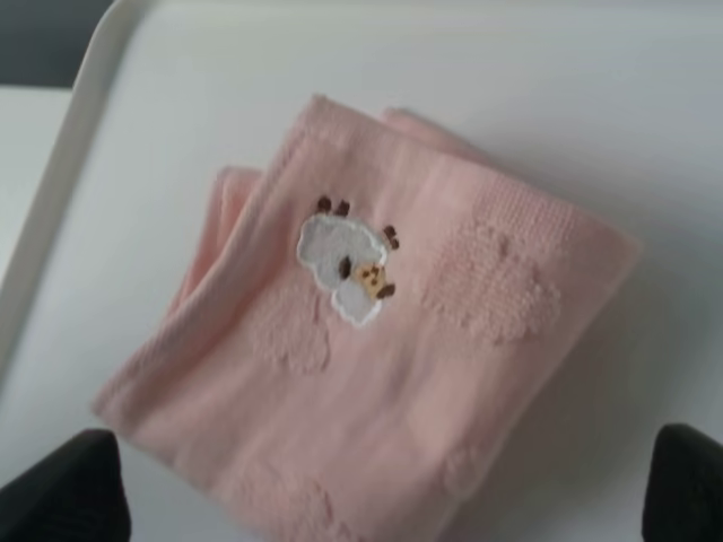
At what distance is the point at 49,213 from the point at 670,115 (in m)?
0.269

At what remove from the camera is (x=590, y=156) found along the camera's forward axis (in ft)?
0.638

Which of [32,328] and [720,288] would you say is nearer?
[720,288]

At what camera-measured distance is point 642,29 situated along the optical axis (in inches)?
7.51

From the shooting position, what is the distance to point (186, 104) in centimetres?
28.8

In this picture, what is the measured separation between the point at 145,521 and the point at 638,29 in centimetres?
23.4

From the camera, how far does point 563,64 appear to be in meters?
0.203

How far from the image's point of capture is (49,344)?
0.304 metres

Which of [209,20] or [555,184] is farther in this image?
[209,20]

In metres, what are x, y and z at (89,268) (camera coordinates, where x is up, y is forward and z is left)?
(0.003, 0.301, 0.118)

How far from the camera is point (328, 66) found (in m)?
0.251

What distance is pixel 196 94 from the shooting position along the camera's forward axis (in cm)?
28.6

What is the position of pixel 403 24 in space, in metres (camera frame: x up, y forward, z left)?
(0.086, 0.236, -0.015)

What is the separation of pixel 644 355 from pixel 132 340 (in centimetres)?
19.4

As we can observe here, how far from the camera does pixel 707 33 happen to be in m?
0.181

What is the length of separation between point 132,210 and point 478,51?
16.0 centimetres

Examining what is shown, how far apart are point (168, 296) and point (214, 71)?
0.309ft

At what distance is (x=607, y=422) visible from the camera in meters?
0.181

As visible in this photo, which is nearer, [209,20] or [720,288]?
[720,288]

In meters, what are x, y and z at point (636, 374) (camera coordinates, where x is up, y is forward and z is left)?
(-0.026, 0.179, -0.072)

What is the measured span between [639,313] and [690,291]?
0.013 meters
